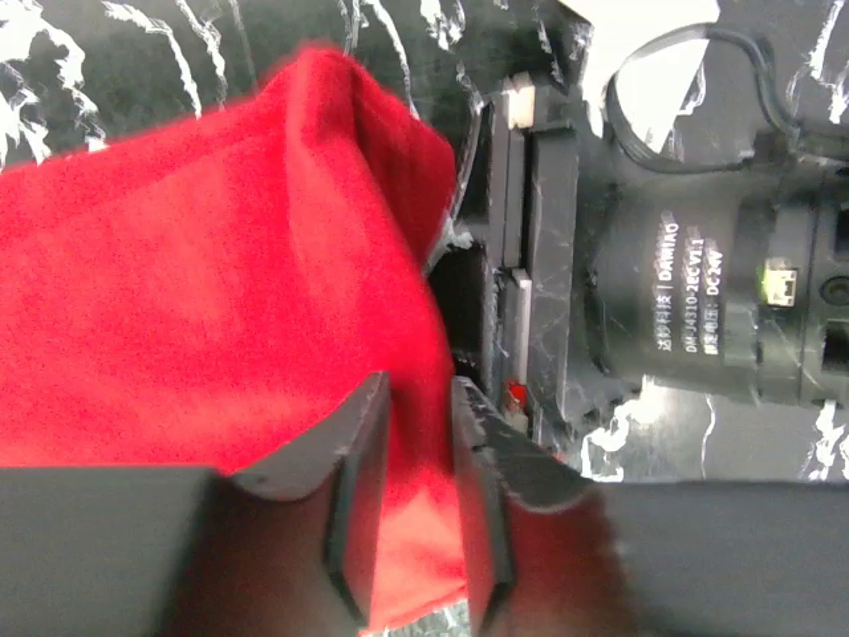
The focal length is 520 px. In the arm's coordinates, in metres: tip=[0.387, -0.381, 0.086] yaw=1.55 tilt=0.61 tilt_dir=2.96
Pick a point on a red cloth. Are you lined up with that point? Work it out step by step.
Red cloth: at (210, 275)
Spot straight below the gripper: (419, 390)
Offset right in the picture ≈ -0.066 m
Offset up in the picture ≈ 0.028 m
Picture right, in the arm's axes = (cos(yaw), sin(yaw)) = (cos(1.55), sin(1.55)) = (0.021, 1.000)
Picture up, in the arm's axes = (-sin(yaw), cos(yaw)) = (-1.000, 0.021)
Move = offset right × picture right + offset up × picture up = -0.066 × (0.021, 1.000) + 0.028 × (-1.000, 0.021) = (-0.029, -0.065) m
Target = tip + move = (0.387, -0.381) + (-0.029, -0.065) = (0.358, -0.446) m
Distance to move = √((-0.029)² + (-0.065)²) = 0.071 m
Lined up (within 0.02 m)? 0.071 ≥ 0.02, so no
